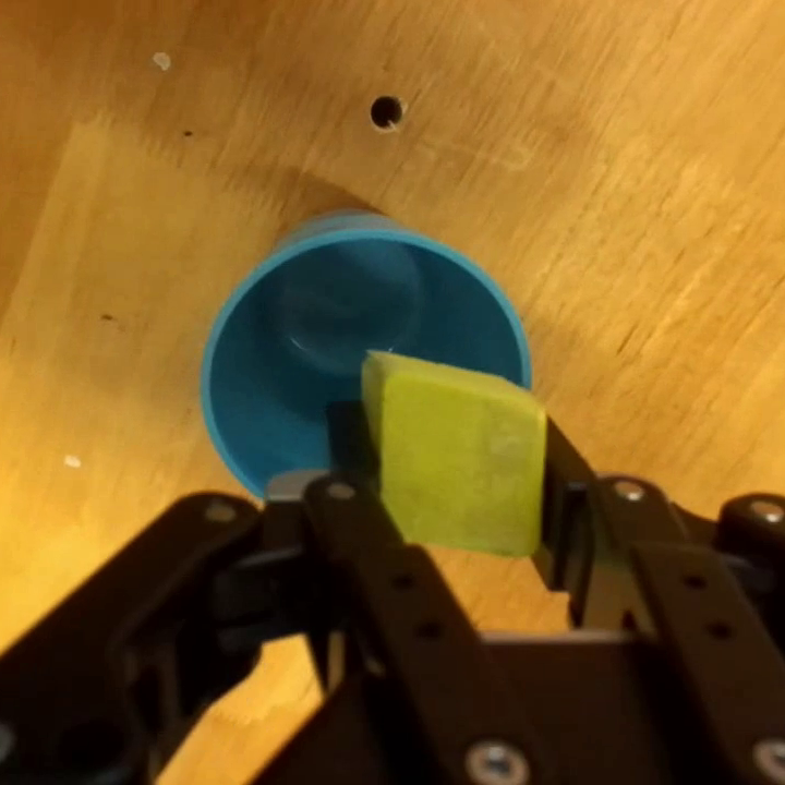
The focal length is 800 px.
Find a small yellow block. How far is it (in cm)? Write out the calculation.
Location: (456, 421)
Endpoints: (375, 444), (543, 467)
Span in pixels = sqrt((543 - 375)^2 + (467 - 444)^2) = 170 px
Real span ≈ 3.0 cm
Depth = focal length * real span / span in pixels = 800 * 3.0 / 170 = 14.1 cm
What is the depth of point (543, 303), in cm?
26.3
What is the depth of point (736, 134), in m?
0.243
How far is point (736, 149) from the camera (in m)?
0.245
